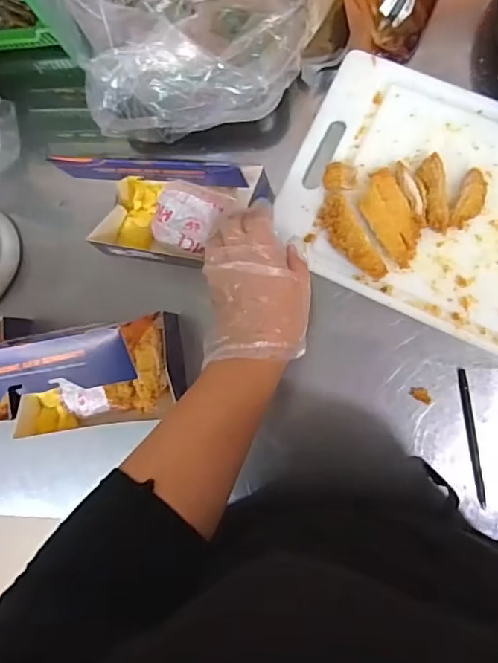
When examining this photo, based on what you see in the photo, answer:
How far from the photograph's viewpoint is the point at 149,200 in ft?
1.922

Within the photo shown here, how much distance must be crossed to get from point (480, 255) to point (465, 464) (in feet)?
0.695

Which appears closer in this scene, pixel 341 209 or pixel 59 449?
pixel 341 209

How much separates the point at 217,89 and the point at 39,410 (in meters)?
0.391

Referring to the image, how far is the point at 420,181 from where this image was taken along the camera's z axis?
20.27 inches

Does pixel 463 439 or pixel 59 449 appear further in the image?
pixel 59 449

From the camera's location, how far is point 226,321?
1.497ft

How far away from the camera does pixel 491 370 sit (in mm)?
520

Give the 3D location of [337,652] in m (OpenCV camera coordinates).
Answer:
(0.065, 0.232, 0.398)

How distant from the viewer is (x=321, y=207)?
1.793 ft

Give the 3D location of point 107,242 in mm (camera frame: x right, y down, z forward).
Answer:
(-153, -98, 567)

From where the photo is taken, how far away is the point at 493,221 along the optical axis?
516 millimetres

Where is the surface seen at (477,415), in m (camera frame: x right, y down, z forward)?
(0.231, 0.084, 0.526)

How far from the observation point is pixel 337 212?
1.744ft

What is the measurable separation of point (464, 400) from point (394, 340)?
91mm

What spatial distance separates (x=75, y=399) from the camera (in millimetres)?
564

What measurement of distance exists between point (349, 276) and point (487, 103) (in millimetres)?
235

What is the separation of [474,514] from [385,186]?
339 millimetres

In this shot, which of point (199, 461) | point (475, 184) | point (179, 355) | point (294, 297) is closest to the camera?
point (199, 461)

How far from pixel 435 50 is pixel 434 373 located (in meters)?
0.648

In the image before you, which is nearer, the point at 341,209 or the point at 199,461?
the point at 199,461

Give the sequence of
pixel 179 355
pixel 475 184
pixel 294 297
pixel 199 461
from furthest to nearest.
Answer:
1. pixel 179 355
2. pixel 475 184
3. pixel 294 297
4. pixel 199 461

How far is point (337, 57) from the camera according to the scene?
554 mm
